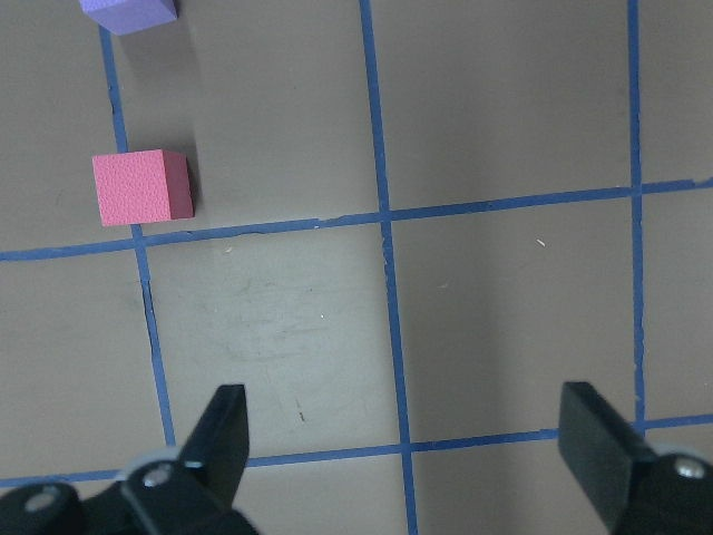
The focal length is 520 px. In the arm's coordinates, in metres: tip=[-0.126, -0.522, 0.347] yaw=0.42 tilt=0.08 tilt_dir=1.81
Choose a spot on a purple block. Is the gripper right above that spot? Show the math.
Purple block: at (123, 17)
Going straight down, the gripper lands at: (380, 259)
Offset right in the picture ~ -0.218 m
Offset up in the picture ~ 0.214 m
Picture right, in the arm's axes = (cos(yaw), sin(yaw)) = (cos(0.42), sin(0.42)) = (0.913, 0.408)
Picture up, in the arm's axes = (-sin(yaw), cos(yaw)) = (-0.408, 0.913)
Move = offset right * picture right + offset up * picture up = -0.218 * (0.913, 0.408) + 0.214 * (-0.408, 0.913) = (-0.286, 0.106) m
Target = tip + move = (-0.126, -0.522) + (-0.286, 0.106) = (-0.412, -0.416) m
Distance to move = sqrt((-0.286)**2 + 0.106**2) = 0.305 m
Lined up (within 0.02 m)? 0.305 >= 0.02, so no
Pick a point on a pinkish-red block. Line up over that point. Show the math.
Pinkish-red block: at (142, 186)
Going straight down, the gripper lands at: (380, 259)
Offset right in the picture ~ -0.201 m
Offset up in the picture ~ 0.071 m
Picture right, in the arm's axes = (cos(yaw), sin(yaw)) = (cos(0.42), sin(0.42)) = (0.913, 0.408)
Picture up, in the arm's axes = (-sin(yaw), cos(yaw)) = (-0.408, 0.913)
Move = offset right * picture right + offset up * picture up = -0.201 * (0.913, 0.408) + 0.071 * (-0.408, 0.913) = (-0.212, -0.017) m
Target = tip + move = (-0.126, -0.522) + (-0.212, -0.017) = (-0.338, -0.539) m
Distance to move = sqrt((-0.212)**2 + (-0.017)**2) = 0.213 m
Lined up before moving (within 0.02 m)? 0.213 >= 0.02, so no
